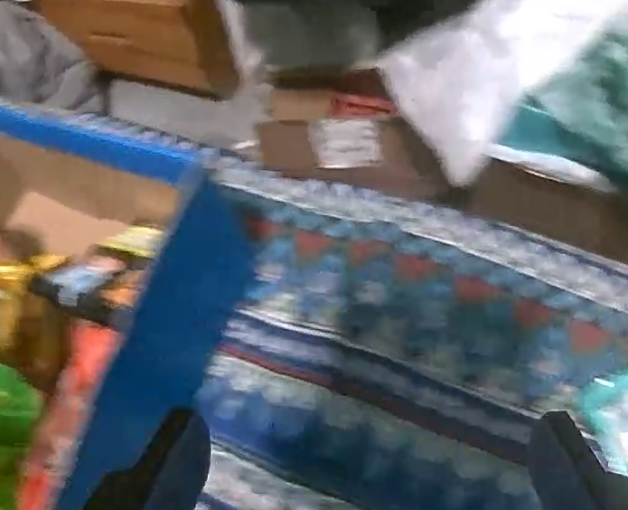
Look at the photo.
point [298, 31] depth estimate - 69.3 cm
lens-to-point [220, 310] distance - 30.9 cm
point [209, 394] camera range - 31.4 cm
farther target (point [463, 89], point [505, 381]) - point [463, 89]
